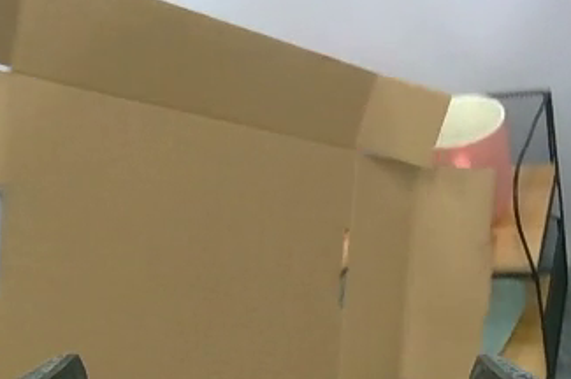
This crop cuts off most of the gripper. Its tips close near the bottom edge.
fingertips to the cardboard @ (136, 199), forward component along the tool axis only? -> About 0.198 m
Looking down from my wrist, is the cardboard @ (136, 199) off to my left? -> Yes
